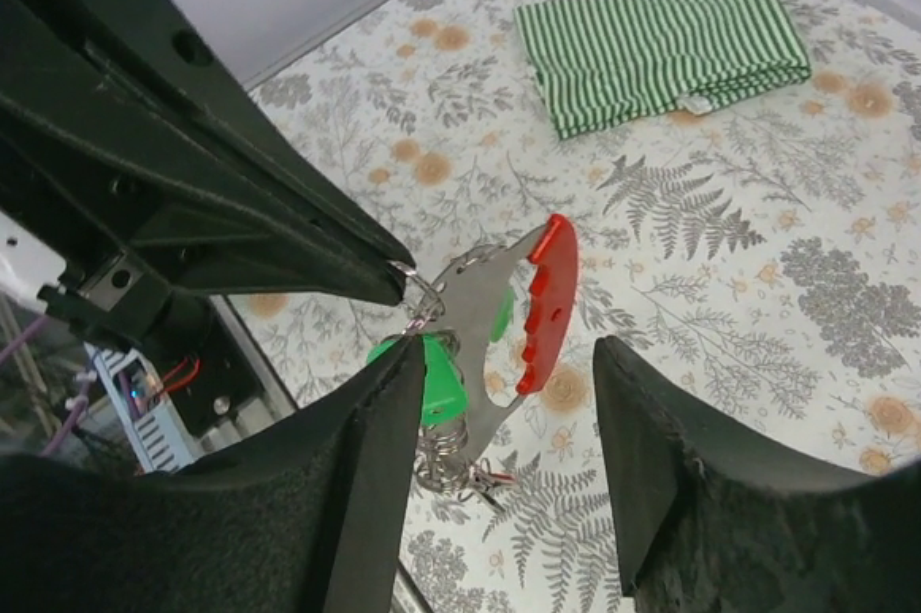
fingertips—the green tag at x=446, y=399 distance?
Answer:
5.5 cm
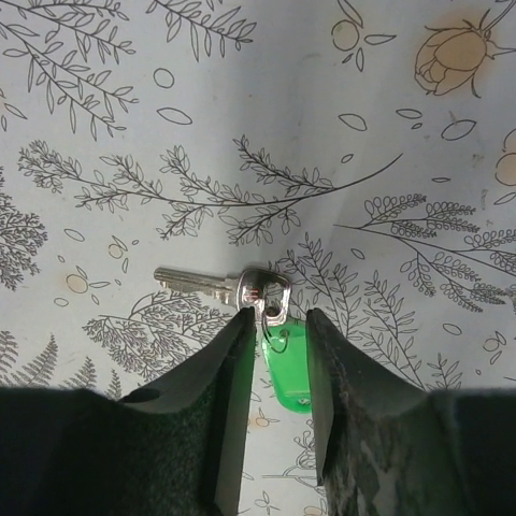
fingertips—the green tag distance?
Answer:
2.6 cm
